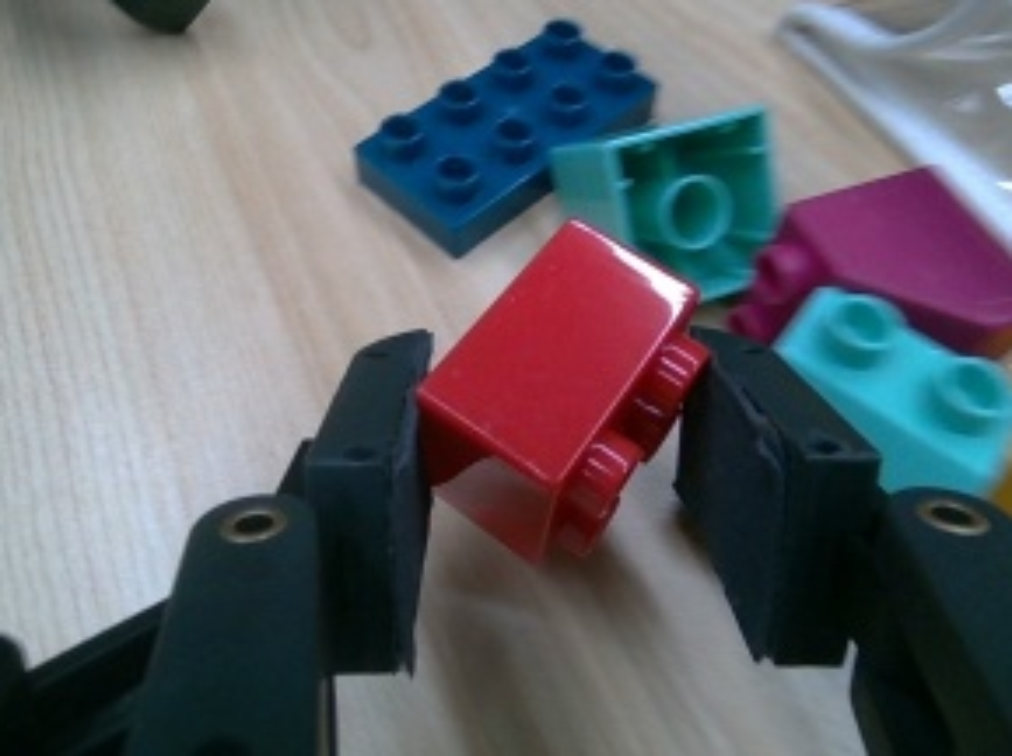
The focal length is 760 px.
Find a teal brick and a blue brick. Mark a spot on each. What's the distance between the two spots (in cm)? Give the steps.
Teal brick: pixel (670, 187), depth ≈ 13.3 cm
Blue brick: pixel (453, 159), depth ≈ 14.9 cm
Offset across the image ≈ 4.0 cm
Depth offset = 14.9 - 13.3 = 1.6 cm
Distance = sqrt(offset across the image^2 + depth offset^2) = sqrt(4.0^2 + 1.6^2) = 4.3 cm
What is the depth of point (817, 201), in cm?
12.1
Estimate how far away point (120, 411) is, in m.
0.13
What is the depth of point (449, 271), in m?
0.15
